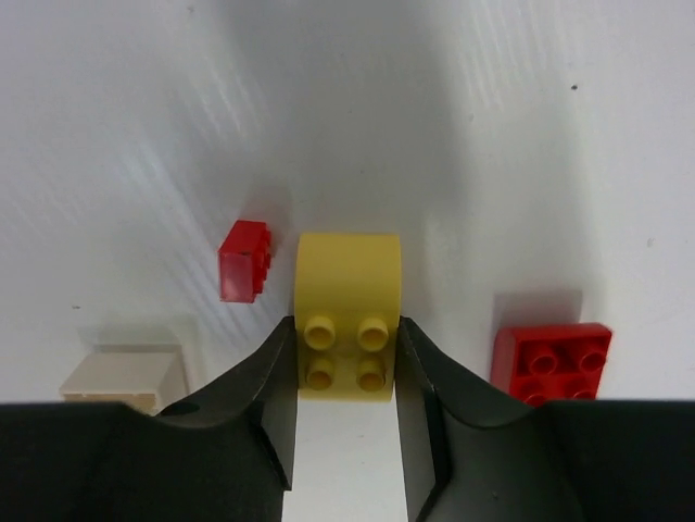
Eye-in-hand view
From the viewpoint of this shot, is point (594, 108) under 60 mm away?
No.
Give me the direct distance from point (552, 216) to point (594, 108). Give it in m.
0.034
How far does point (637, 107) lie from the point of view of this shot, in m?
0.122
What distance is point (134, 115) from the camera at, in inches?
4.7
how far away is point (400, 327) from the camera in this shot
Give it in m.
0.133
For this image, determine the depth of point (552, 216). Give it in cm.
13.6
